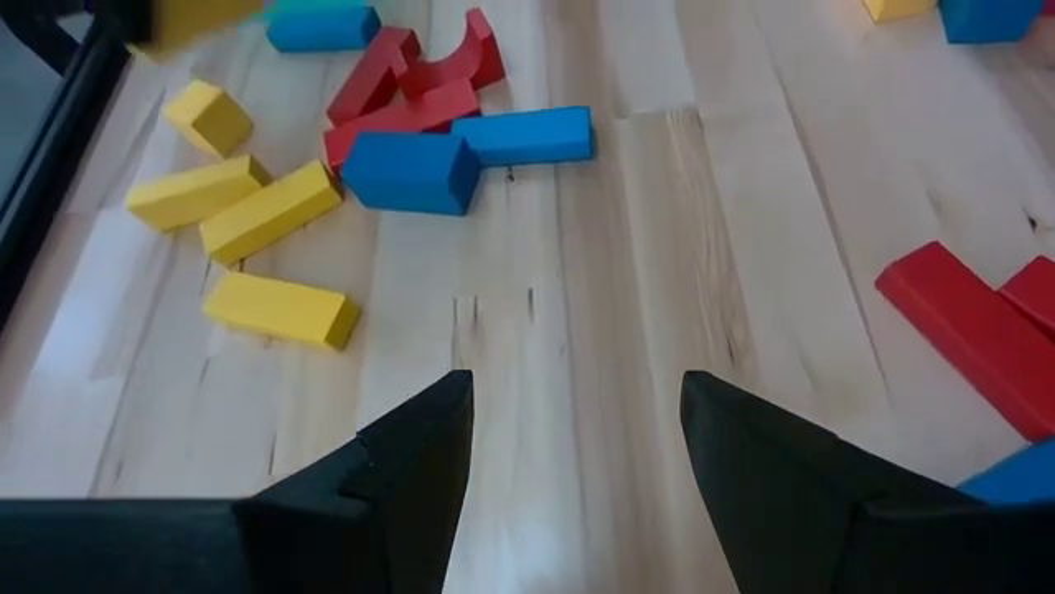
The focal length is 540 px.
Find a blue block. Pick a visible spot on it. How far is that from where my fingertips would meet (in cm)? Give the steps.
Where the fingertips would meet: at (582, 395), depth ≈ 11.0 cm
Blue block: at (529, 137), depth ≈ 27.5 cm
Forward = object depth - fingertip depth = 27.5 - 11.0 = 16.5 cm
Right of the fingertips ≈ -1.1 cm
Down from the fingertips ≈ -10.4 cm
Distance = √(forward² + right² + down²) = √(16.5² + (-1.1)² + (-10.4)²) = 19.5 cm
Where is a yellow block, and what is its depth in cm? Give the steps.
Position in the image: (276, 307)
Opposite edges: (276, 335), (287, 282)
Span in the image = √((287 - 276)² + (335 - 282)²) = 54 px
Physical span ≈ 2.7 cm
Depth = focal length × physical span / span in the image = 540 × 2.7 / 54 = 27.0 cm
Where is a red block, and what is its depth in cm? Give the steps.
Position in the image: (983, 337)
Opposite edges: (956, 365), (1013, 308)
Span in the image = √((1013 - 956)² + (365 - 308)²) = 81 px
Physical span ≈ 2.8 cm
Depth = focal length × physical span / span in the image = 540 × 2.8 / 81 = 18.7 cm
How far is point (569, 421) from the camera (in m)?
0.222
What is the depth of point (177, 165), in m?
0.343
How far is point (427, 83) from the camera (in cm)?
31.6
